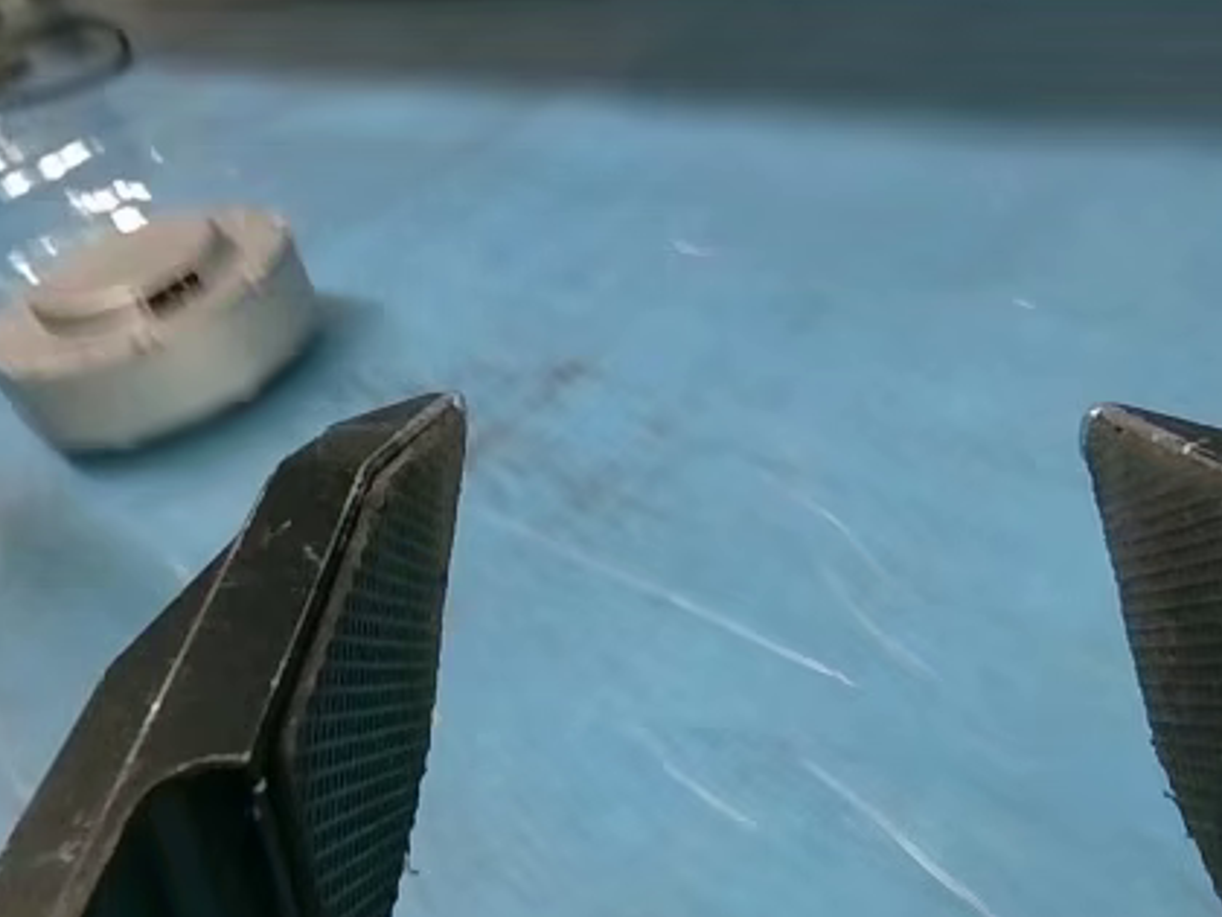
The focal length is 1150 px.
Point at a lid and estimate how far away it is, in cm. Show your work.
Pixel: (141, 272)
Edge pixels: (0, 386), (302, 265)
Size in the image = √((302 − 0)² + (386 − 265)²) = 325 px
Physical size ≈ 9.2 cm
Distance from the camera = focal length × physical size ÷ size in the image = 1150 × 9.2 ÷ 325 = 32.6 cm
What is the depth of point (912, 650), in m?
0.213
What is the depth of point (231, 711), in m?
0.062
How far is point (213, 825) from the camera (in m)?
0.060
